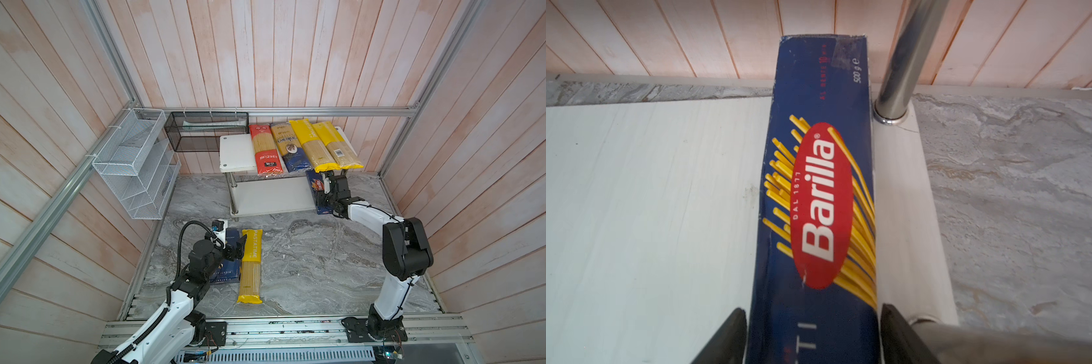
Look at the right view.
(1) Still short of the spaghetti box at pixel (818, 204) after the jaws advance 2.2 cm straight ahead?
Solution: Yes
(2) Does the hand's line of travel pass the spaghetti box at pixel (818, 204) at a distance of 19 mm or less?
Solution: No
